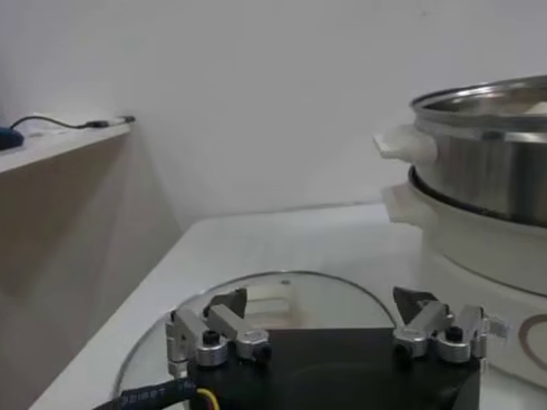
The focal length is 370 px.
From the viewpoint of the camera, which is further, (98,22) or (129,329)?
(98,22)

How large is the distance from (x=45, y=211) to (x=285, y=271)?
0.576 metres

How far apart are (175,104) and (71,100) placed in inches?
7.91

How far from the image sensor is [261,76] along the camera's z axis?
2.139ft

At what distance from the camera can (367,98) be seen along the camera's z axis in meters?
0.639

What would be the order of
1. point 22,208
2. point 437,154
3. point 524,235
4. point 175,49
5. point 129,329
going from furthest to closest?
point 22,208, point 175,49, point 129,329, point 437,154, point 524,235

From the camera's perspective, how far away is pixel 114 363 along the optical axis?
1.325 ft

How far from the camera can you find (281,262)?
545 mm

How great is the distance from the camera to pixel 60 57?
69.2 cm

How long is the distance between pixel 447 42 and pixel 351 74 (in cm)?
16.4

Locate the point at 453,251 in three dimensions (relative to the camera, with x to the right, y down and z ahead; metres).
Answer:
(0.156, 0.040, 0.304)

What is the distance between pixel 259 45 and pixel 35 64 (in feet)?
1.370

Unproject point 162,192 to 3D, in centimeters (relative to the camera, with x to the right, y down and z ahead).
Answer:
(-22.3, -2.6, 75.7)

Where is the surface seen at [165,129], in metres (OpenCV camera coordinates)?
(-0.203, -0.142, 0.712)

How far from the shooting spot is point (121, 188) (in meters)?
0.763

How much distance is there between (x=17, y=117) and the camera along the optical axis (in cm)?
74.6

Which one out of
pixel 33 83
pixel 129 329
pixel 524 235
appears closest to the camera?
pixel 524 235

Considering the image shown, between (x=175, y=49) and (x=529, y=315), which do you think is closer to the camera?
(x=529, y=315)

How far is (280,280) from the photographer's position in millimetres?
489

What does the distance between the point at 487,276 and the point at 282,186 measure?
1.565 ft

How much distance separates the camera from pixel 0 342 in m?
0.946

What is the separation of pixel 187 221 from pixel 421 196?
1.802 ft

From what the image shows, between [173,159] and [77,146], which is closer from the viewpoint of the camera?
[77,146]
